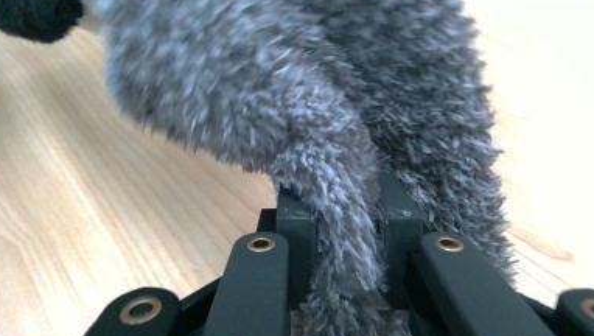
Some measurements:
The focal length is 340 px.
Kindly provide the distance between the grey fur near column 290, row 84 and pixel column 277, row 175. (Unit: centimeters) No need to be exact. Number only.
Answer: 2
Of pixel column 268, row 142 and pixel column 100, row 45, which lies nearer to the camera?
Answer: pixel column 268, row 142
I wonder if pixel column 277, row 175 is further away from the camera than pixel column 92, row 277.
Answer: No.
How much distance separates the camera from the grey fur near column 290, row 84? (Unit: centimeters) No need to be exact. Number only.
Answer: 8
Checking: how far is pixel column 429, row 151 from my camera right now? (Unit: centimeters) No need to be exact. Number only.
Answer: 10
From the camera, how far is pixel column 157, row 161? (Unit: centimeters) No need to be exact. Number only.
Answer: 22
